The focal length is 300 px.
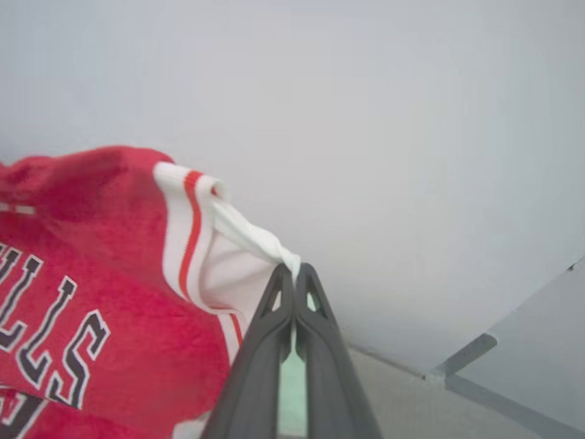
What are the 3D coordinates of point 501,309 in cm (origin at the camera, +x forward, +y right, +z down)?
(35.8, 25.6, 11.0)

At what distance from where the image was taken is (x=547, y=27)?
21.9 centimetres

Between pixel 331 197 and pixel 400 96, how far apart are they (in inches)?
5.03

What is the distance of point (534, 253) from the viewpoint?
305 millimetres

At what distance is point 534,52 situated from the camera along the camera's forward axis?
0.23m

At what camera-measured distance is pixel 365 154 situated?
0.32 m

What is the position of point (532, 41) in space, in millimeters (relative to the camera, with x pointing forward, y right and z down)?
(226, 178, -133)

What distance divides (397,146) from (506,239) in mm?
150

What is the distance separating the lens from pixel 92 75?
0.38 meters

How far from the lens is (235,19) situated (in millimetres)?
288

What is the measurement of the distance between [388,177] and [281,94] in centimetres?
13.8

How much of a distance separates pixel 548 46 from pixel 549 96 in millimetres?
37

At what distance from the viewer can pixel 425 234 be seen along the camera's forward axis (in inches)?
13.39

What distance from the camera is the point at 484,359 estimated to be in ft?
1.39

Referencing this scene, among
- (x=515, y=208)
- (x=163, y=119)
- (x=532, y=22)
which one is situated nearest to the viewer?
(x=532, y=22)

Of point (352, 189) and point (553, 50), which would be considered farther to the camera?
point (352, 189)

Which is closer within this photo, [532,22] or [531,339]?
[532,22]

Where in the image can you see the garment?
(53,274)
